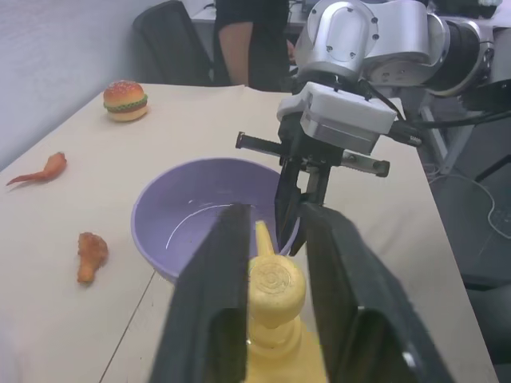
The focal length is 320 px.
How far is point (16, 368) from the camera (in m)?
0.295
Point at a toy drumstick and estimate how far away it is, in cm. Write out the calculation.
Pixel: (91, 252)
Endpoints: (92, 283), (93, 233)
Size in pixels = √((93 - 92)² + (283 - 233)²) = 50 px
Physical size ≈ 6.3 cm
Distance from the camera = focal length × physical size / size in pixels = 320 × 6.3 / 50 = 40.3 cm
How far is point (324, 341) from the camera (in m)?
0.074
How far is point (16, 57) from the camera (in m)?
0.591
